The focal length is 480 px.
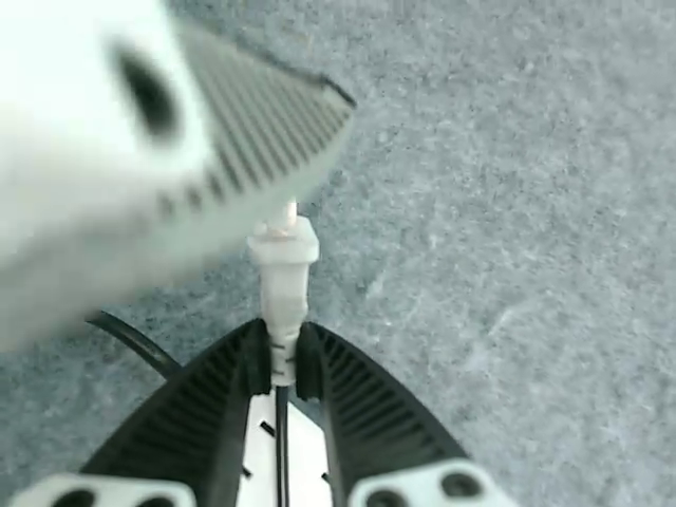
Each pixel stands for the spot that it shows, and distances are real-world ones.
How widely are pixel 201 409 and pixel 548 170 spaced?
16.3 cm

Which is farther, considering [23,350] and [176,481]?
[23,350]

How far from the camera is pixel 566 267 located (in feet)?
0.62

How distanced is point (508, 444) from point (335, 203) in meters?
0.11

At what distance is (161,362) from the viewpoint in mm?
159

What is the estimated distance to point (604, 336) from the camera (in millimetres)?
186

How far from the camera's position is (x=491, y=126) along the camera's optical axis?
193 millimetres

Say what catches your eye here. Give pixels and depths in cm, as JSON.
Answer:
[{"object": "white two-prong plug", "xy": [282, 271], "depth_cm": 11.3}]

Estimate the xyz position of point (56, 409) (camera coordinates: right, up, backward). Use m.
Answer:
(-0.089, -0.052, -0.156)

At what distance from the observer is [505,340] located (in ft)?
0.59

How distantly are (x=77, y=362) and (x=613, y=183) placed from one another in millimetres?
213

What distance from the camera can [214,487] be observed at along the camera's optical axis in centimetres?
7.9

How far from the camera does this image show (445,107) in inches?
7.56

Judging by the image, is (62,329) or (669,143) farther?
(669,143)

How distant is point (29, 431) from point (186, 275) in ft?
0.23

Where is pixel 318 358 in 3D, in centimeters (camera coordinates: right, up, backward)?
(-0.3, -2.6, -11.4)

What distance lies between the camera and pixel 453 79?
0.20m
